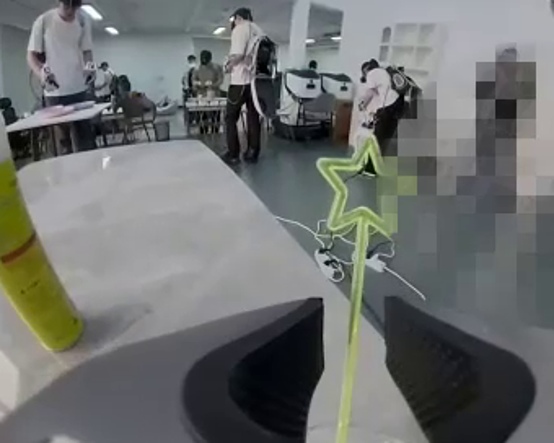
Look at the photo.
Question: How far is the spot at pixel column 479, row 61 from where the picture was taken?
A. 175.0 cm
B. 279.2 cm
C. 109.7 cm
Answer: A. 175.0 cm

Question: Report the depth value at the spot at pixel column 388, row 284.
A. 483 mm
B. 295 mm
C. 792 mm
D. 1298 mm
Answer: D. 1298 mm

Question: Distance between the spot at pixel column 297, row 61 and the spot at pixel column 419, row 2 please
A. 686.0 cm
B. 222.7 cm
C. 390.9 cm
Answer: B. 222.7 cm

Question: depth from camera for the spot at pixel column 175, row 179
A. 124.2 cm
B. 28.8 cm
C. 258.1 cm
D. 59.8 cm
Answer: D. 59.8 cm

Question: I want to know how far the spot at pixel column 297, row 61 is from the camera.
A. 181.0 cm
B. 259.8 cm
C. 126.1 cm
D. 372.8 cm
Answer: D. 372.8 cm

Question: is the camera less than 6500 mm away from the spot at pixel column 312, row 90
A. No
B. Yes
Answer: B. Yes

